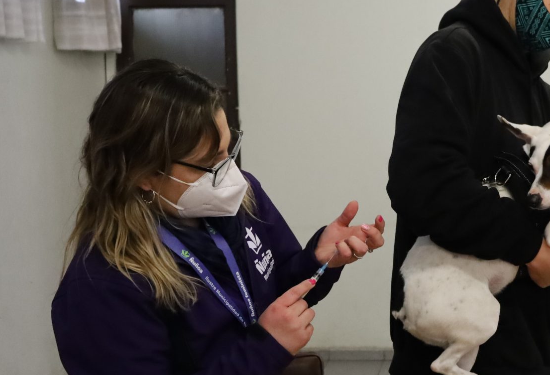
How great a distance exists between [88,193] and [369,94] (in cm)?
360

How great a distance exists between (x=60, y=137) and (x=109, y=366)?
3.39 metres

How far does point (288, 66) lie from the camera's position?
4.86 metres

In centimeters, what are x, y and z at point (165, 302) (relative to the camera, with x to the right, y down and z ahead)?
(-16, 17, 124)

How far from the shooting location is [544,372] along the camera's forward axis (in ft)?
4.60

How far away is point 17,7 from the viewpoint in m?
3.88

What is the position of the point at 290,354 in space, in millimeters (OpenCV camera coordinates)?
(24, 249, 1210)

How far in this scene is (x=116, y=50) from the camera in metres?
4.75

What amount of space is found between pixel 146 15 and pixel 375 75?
141cm

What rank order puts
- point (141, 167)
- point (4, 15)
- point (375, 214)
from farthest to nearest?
point (375, 214)
point (4, 15)
point (141, 167)

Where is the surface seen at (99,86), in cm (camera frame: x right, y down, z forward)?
(-102, -59, 499)

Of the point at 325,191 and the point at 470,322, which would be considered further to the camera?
the point at 325,191

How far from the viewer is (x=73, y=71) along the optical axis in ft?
15.2

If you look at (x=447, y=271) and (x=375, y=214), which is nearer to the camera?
(x=447, y=271)

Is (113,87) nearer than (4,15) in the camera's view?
Yes

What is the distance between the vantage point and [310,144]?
487 cm

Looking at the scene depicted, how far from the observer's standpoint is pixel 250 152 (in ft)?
16.2

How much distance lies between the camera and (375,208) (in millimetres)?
4810

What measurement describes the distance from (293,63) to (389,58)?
22.2 inches

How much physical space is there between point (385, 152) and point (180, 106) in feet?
11.7

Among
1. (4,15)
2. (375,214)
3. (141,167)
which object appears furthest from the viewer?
(375,214)

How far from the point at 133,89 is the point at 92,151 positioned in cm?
12

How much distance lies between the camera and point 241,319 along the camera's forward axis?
133 cm
